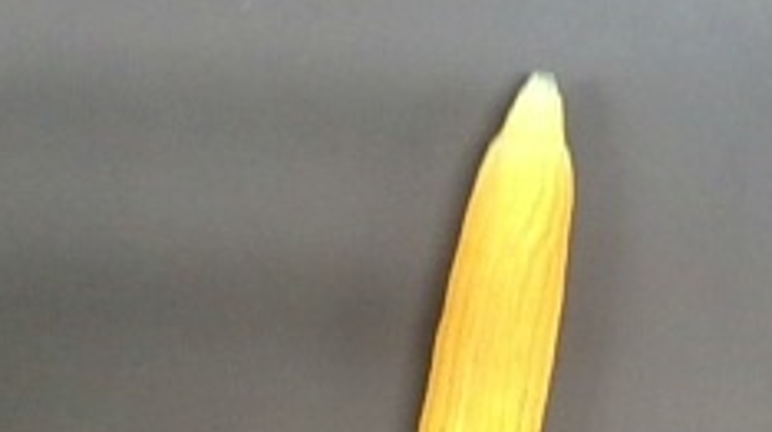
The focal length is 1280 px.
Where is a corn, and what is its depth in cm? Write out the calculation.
Location: (496, 341)
Edge pixels: (444, 309), (554, 329)
Apparent span = sqrt((554 - 444)**2 + (329 - 309)**2) = 112 px
Physical span ~ 4.5 cm
Depth = focal length * physical span / apparent span = 1280 * 4.5 / 112 = 51.4 cm
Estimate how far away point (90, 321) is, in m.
0.553
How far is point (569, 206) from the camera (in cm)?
51.6
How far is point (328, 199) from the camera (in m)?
0.546
